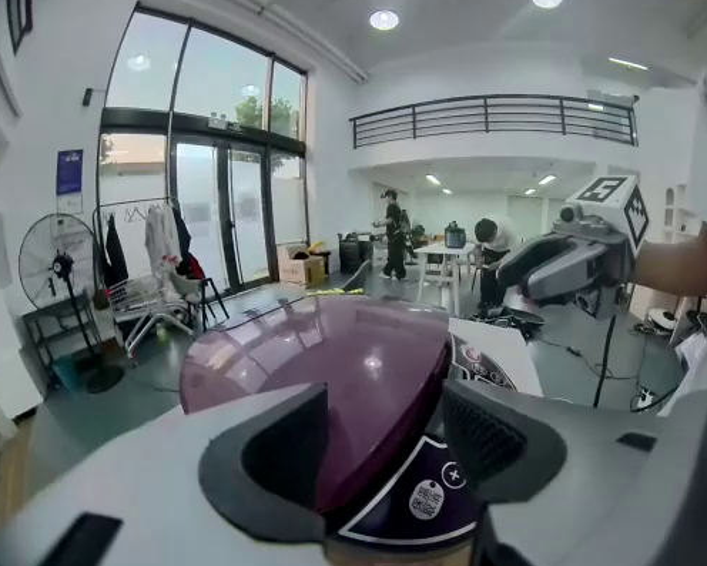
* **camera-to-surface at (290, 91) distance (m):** 3.50
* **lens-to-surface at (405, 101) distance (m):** 3.86
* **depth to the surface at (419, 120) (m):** 3.83
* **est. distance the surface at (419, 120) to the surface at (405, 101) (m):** 0.61
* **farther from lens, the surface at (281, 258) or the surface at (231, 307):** surface at (281, 258)
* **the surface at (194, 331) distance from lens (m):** 2.23
